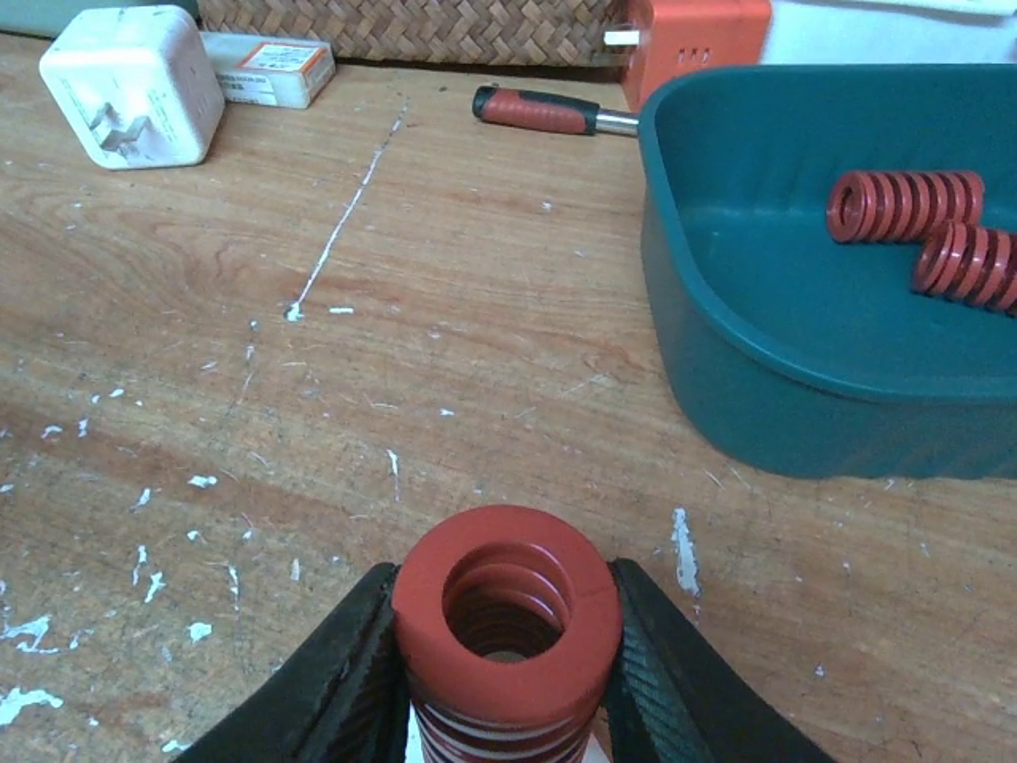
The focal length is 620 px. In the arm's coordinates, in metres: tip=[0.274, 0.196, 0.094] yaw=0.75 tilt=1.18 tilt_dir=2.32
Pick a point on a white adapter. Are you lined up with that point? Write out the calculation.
White adapter: pixel (129, 75)
Going straight down, the gripper lands at: (509, 591)
Error right in the image ≈ -0.173 m
Error up in the image ≈ 0.244 m
Image right, in the arm's axes = (cos(yaw), sin(yaw)) = (cos(0.75), sin(0.75)) = (0.732, 0.682)
Image up, in the arm's axes = (-sin(yaw), cos(yaw)) = (-0.682, 0.732)
Move = error right × image right + error up × image up = -0.173 × (0.732, 0.682) + 0.244 × (-0.682, 0.732) = (-0.293, 0.061) m
New position = tip + move = (0.274, 0.196) + (-0.293, 0.061) = (-0.019, 0.257) m
Length of the move = √((-0.293)² + 0.061²) = 0.299 m
Lined up (within 0.02 m)? 0.299 ≥ 0.02, so no
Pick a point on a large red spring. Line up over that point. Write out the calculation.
Large red spring: pixel (874, 205)
Going straight down, the gripper lands at: (509, 591)
Error right in the image ≈ 0.148 m
Error up in the image ≈ 0.181 m
Image right, in the arm's axes = (cos(yaw), sin(yaw)) = (cos(0.75), sin(0.75)) = (0.732, 0.682)
Image up, in the arm's axes = (-sin(yaw), cos(yaw)) = (-0.682, 0.732)
Move = error right × image right + error up × image up = 0.148 × (0.732, 0.682) + 0.181 × (-0.682, 0.732) = (-0.015, 0.233) m
New position = tip + move = (0.274, 0.196) + (-0.015, 0.233) = (0.259, 0.429) m
Length of the move = √((-0.015)² + 0.233²) = 0.233 m
Lined up already (within 0.02 m)? 0.233 ≥ 0.02, so no
